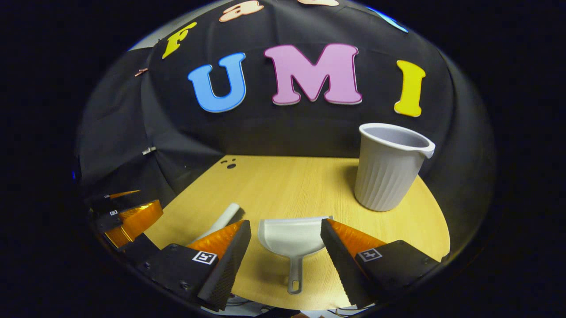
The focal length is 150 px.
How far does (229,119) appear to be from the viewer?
453 millimetres

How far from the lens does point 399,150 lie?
0.177m

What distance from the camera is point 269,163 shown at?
0.543 meters

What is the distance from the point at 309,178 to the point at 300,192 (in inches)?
2.95

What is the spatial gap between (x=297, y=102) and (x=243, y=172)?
33.1cm

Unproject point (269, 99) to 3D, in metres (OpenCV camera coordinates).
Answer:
(-0.045, -0.220, 0.392)

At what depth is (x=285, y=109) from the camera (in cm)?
40.6

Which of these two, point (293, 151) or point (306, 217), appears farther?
point (293, 151)

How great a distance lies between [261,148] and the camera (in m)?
0.544

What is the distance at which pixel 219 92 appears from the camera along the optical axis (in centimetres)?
38.7

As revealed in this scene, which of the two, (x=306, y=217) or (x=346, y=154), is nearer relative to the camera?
(x=306, y=217)

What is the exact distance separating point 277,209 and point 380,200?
0.252 metres

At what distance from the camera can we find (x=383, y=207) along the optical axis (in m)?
0.262

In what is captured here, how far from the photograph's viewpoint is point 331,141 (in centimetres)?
45.5

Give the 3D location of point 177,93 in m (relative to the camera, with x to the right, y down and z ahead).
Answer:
(-0.445, -0.327, 0.391)

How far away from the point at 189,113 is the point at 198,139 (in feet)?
0.478

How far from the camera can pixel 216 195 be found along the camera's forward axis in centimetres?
39.8

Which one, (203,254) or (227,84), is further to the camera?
(227,84)

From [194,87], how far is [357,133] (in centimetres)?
61.2

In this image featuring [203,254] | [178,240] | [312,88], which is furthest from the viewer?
[312,88]

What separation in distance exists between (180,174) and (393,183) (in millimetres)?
877

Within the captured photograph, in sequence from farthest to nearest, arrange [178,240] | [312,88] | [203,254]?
1. [312,88]
2. [178,240]
3. [203,254]

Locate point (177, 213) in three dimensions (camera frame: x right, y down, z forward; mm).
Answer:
(-332, 180, 324)
